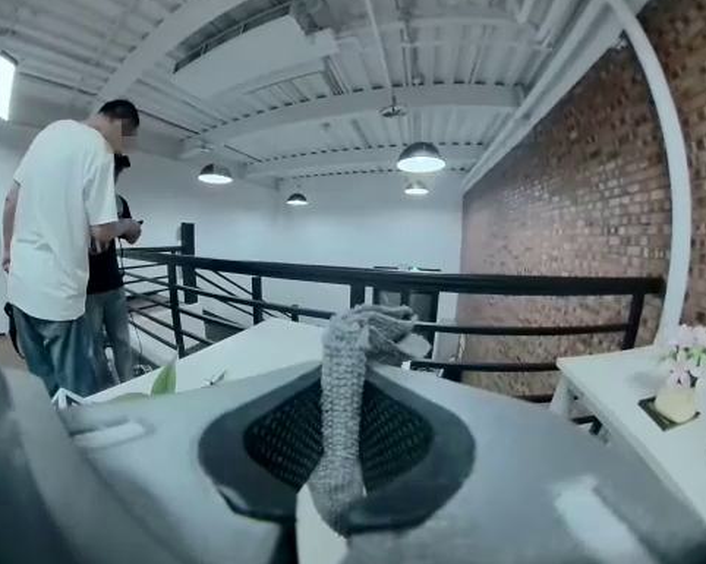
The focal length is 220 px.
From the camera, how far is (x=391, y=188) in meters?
5.742

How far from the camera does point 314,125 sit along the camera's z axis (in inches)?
121.67

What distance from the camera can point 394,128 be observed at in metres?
3.179

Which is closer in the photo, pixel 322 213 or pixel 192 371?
pixel 192 371

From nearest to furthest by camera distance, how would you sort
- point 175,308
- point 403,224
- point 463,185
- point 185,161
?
1. point 175,308
2. point 185,161
3. point 463,185
4. point 403,224

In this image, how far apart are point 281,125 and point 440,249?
500.5cm

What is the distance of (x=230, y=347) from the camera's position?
0.675 m

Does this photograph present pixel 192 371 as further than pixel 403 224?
No

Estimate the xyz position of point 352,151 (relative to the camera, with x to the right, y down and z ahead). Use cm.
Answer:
(0.3, -276.2, 418.7)

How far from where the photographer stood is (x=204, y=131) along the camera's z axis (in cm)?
284.6

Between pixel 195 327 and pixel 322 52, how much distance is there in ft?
12.701

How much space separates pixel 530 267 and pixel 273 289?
6.433 meters

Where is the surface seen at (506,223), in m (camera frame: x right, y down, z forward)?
(2.209, -0.780, 2.754)

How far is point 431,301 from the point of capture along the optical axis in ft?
20.755

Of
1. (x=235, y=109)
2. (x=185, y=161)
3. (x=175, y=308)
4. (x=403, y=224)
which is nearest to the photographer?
(x=175, y=308)

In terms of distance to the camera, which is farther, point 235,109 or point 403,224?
point 403,224

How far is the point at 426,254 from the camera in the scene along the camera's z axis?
19.769ft

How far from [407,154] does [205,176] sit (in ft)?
9.182

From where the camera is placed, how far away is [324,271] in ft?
3.312

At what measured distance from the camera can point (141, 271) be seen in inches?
105.24

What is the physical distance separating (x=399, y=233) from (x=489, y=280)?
5.423 m

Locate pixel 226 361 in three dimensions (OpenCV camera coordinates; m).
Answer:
(-0.374, 0.246, 0.599)

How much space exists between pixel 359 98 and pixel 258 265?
248.4 centimetres
